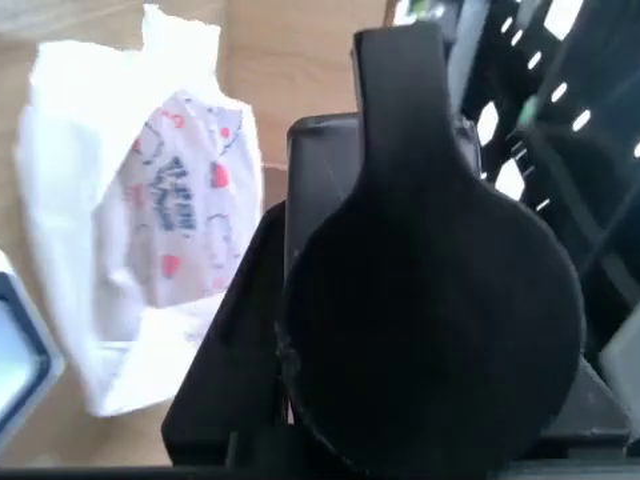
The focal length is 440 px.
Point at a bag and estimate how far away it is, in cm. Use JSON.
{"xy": [139, 158], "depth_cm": 45.2}
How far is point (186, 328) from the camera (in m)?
0.473
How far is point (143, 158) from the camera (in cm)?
45.4
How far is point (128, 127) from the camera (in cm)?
27.2
